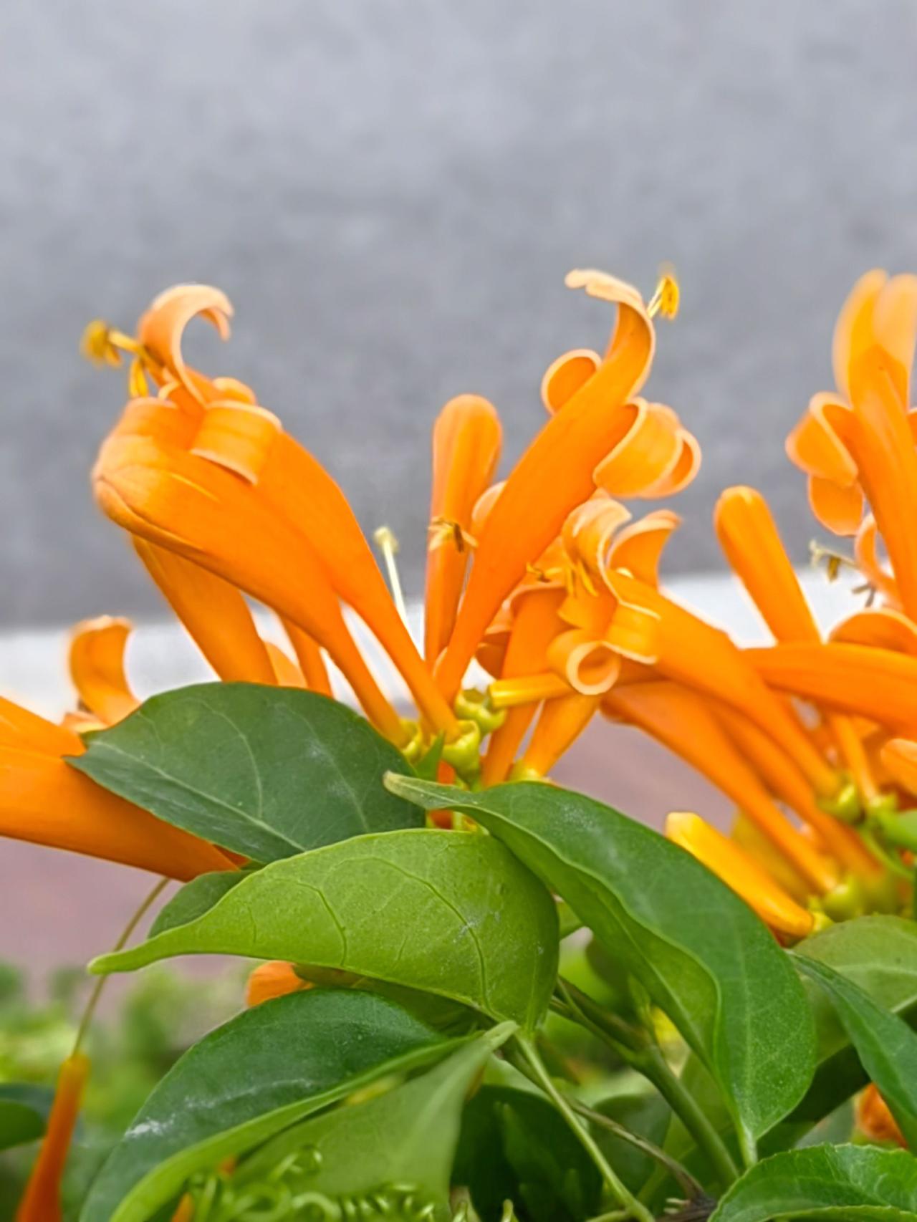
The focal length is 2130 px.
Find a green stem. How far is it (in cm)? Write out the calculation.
Position in the image: (653, 1073)
Endpoints: (565, 980), (736, 1178)
Apparent size = sqrt((736 - 565)^2 + (1178 - 980)^2) = 262 px
True size: about 3.0 cm
Depth = focal length * true size / apparent size = 2130 * 3.0 / 262 = 24.4 cm
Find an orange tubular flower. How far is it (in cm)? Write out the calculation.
Position in the image: (279, 495)
Endpoints: (150, 311), (451, 737)
Apparent size = sqrt((451 - 150)^2 + (737 - 311)^2) = 522 px
True size: about 6.3 cm
Depth = focal length * true size / apparent size = 2130 * 6.3 / 522 = 25.7 cm
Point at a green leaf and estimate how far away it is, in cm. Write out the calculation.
Position in the image: (391, 920)
Endpoints: (102, 957), (557, 927)
Apparent size = sqrt((557 - 102)^2 + (957 - 927)^2) = 456 px
True size: about 4.6 cm
Depth = focal length * true size / apparent size = 2130 * 4.6 / 456 = 21.5 cm
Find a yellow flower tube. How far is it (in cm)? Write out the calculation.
Position in the image: (740, 874)
Endpoints: (670, 814), (808, 934)
Apparent size = sqrt((808 - 670)^2 + (934 - 814)^2) = 183 px
True size: about 2.4 cm
Depth = focal length * true size / apparent size = 2130 * 2.4 / 183 = 27.9 cm
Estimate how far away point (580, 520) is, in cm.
26.1
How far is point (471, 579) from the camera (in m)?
0.270
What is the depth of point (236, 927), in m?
0.209
